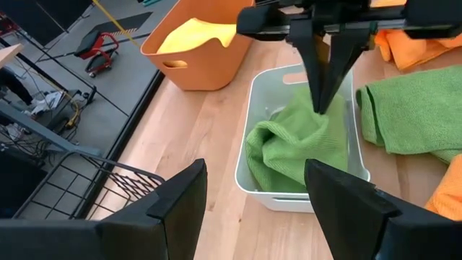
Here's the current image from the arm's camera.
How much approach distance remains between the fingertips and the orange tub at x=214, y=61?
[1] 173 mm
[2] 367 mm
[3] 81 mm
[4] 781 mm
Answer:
[2] 367 mm
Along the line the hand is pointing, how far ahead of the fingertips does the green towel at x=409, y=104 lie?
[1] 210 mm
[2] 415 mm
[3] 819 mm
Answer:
[1] 210 mm
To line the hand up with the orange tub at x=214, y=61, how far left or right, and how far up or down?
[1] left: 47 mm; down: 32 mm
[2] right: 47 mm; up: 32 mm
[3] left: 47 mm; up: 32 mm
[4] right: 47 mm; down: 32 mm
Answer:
[3] left: 47 mm; up: 32 mm
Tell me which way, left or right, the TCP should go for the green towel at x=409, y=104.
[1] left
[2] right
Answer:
[2] right
